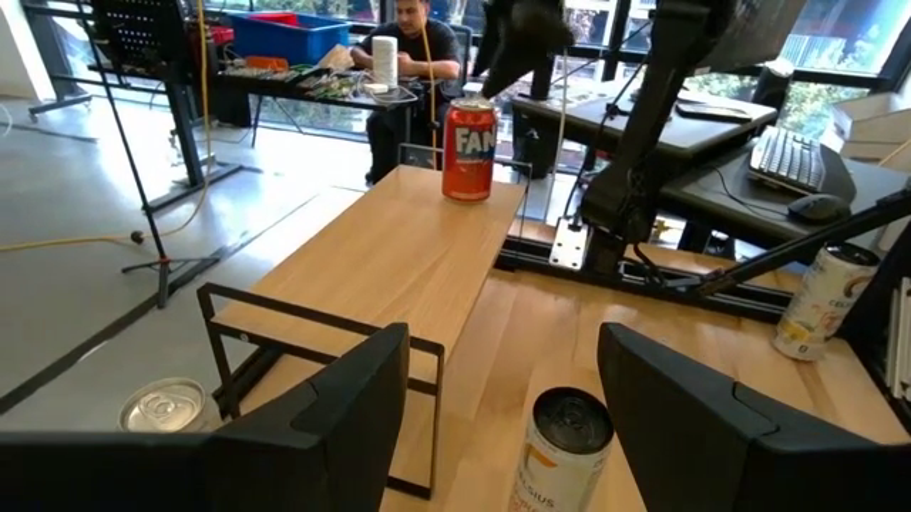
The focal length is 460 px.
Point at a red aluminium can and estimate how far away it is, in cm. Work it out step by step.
Pixel: (467, 147)
Edge pixels: (467, 201), (471, 97)
Span in pixels = √((471 - 467)² + (201 - 97)²) = 104 px
True span ≈ 12.8 cm
Distance from the camera = focal length · true span / span in pixels = 460 · 12.8 / 104 = 56.6 cm
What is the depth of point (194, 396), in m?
0.340
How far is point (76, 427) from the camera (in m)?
1.383
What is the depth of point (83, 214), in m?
2.483
